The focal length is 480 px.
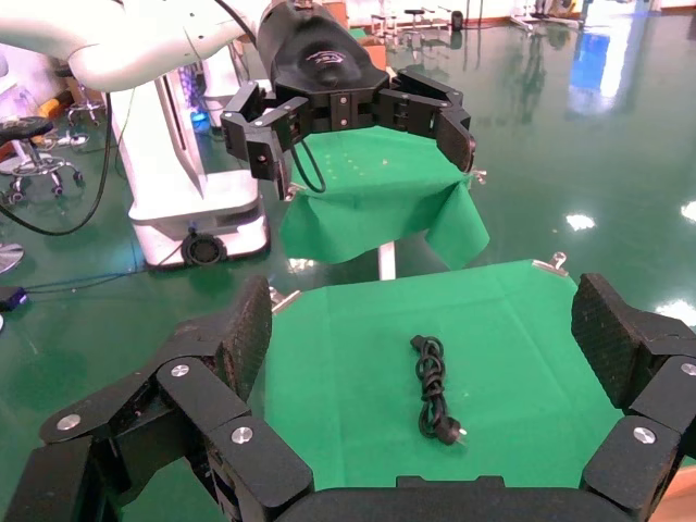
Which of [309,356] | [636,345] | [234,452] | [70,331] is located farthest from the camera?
[70,331]

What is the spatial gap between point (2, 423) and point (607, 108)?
365.0 centimetres

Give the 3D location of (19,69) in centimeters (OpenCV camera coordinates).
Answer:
(-247.8, -145.5, 384.6)

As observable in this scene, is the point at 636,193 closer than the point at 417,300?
No

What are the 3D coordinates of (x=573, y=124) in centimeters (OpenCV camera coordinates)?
(147.0, -89.0, 295.9)

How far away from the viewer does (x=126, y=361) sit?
67.89 inches

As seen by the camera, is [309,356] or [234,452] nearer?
[234,452]

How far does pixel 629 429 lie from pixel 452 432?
1.929ft

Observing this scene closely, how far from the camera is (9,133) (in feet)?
9.009

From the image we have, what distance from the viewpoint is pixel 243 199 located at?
2.063 meters

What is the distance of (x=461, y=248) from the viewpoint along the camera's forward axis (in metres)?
1.401

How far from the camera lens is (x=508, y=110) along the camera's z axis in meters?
3.238

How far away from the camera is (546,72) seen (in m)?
3.910

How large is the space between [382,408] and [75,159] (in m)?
3.357

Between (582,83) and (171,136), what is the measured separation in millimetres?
3224

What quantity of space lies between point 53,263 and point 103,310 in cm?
52.4

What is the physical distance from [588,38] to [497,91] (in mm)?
2020

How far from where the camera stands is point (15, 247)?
2.413 meters

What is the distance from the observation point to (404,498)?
0.220ft

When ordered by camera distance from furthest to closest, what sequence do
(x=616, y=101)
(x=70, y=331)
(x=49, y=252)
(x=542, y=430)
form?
(x=616, y=101) > (x=49, y=252) > (x=70, y=331) > (x=542, y=430)

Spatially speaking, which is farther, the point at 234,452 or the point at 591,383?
the point at 591,383

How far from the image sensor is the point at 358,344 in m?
0.793

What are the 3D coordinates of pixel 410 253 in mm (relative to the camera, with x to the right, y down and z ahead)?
(237, -26, 1766)
